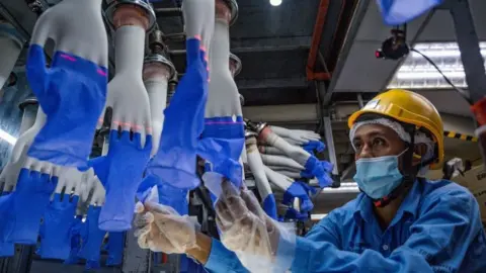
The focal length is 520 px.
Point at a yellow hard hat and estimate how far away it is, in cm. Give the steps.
Position in the image: (407, 114)
Edges: (373, 98), (442, 132)
Apparent span = √((442 − 373)² + (132 − 98)²) = 77 px
Actual span ≈ 21.5 cm
Depth = focal length × actual span ÷ apparent span = 520 × 21.5 ÷ 77 = 145.2 cm
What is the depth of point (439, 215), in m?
1.15
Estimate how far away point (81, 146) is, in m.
0.93
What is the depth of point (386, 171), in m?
1.38
